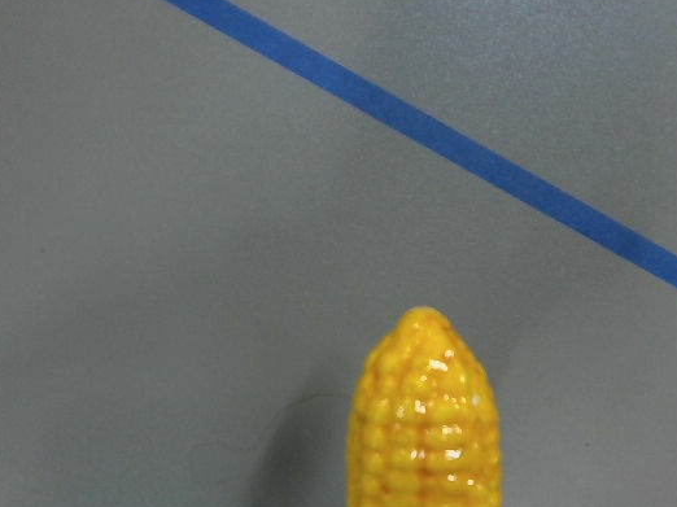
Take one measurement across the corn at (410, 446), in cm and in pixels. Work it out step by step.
Physical size ≈ 3.3 cm
Edge pixels: (348, 446), (498, 446)
Size in the image = 498 - 348 = 150 px
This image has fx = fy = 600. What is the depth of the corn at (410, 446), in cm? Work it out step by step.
Depth = focal length · physical size / size in the image = 600 · 3.3 / 150 = 13.2 cm
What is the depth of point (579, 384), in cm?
22.3
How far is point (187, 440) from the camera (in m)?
0.220
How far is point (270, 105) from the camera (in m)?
0.207
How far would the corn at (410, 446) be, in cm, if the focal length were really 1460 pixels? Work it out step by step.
Depth = focal length · physical size / size in the image = 1460 · 3.3 / 150 = 32.1 cm
